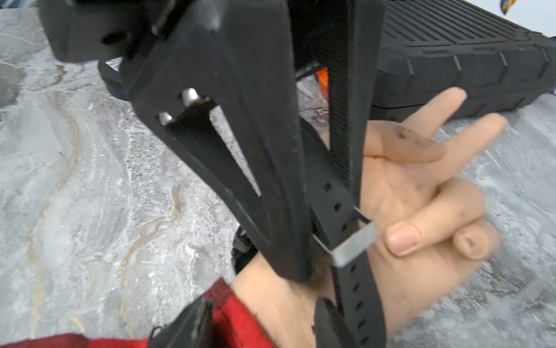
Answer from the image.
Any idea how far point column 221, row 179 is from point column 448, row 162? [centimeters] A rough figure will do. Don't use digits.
Thirteen centimetres
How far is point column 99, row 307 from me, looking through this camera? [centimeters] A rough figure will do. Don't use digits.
Sixteen centimetres
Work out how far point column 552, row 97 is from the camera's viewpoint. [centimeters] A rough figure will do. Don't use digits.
Forty-four centimetres
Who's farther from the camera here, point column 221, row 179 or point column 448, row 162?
Point column 448, row 162
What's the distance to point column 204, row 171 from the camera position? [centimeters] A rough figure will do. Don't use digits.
Ten centimetres
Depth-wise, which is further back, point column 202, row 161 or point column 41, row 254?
Point column 41, row 254
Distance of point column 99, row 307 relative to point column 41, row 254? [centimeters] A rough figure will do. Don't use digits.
Five centimetres
